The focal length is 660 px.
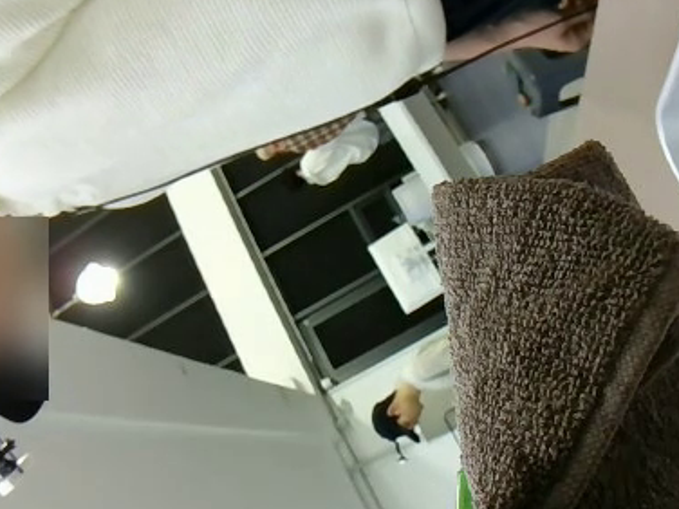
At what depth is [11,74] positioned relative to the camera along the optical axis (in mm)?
482

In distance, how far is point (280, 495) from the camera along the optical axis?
4.117 m

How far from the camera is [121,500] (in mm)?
2611

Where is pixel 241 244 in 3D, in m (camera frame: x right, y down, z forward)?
(-0.886, -0.097, 5.887)

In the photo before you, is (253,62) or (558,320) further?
(253,62)

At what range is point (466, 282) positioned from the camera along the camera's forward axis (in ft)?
0.413

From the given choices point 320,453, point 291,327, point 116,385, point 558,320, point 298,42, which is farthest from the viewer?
point 291,327

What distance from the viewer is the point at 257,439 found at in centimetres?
433.5

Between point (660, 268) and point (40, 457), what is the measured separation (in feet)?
8.645

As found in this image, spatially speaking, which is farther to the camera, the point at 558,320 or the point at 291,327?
the point at 291,327

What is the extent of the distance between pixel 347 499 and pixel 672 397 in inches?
215.94

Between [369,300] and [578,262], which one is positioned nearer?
[578,262]

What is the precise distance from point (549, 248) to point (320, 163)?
5.629 m

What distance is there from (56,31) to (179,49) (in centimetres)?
10.3

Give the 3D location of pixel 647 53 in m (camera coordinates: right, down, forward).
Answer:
(0.223, -0.152, 0.434)

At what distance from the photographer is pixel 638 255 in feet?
0.359

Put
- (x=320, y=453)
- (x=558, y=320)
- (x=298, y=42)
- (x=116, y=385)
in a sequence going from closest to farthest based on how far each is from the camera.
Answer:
(x=558, y=320) → (x=298, y=42) → (x=116, y=385) → (x=320, y=453)

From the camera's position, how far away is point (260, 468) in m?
4.101

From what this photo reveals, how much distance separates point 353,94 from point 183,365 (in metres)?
3.587

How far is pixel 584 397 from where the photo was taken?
105mm

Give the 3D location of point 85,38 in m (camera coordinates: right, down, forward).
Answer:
(-0.206, -0.178, 0.492)

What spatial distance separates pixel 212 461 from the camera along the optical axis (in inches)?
141.15

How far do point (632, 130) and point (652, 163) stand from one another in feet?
0.110
